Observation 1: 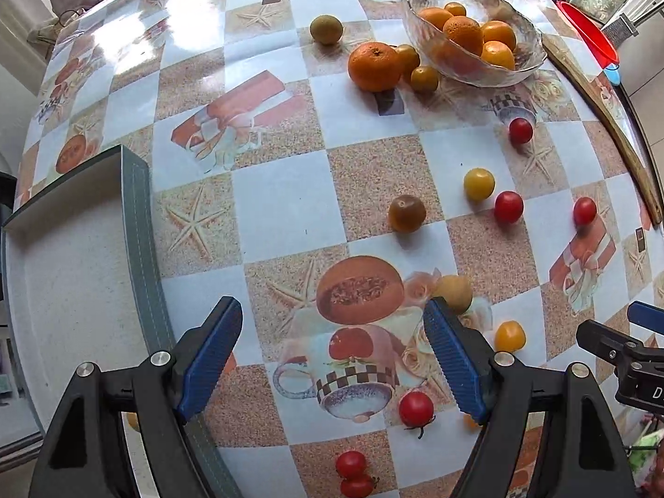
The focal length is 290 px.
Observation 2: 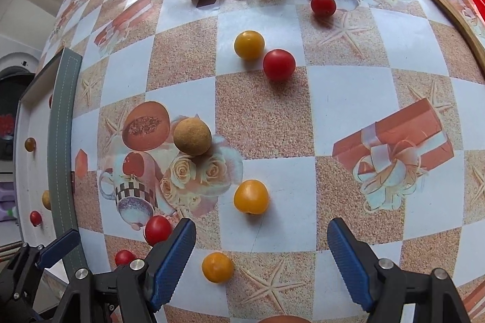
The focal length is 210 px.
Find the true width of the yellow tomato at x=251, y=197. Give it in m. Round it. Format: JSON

{"value_m": 0.02}

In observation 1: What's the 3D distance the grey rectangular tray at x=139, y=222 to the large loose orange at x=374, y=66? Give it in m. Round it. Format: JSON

{"value_m": 0.19}

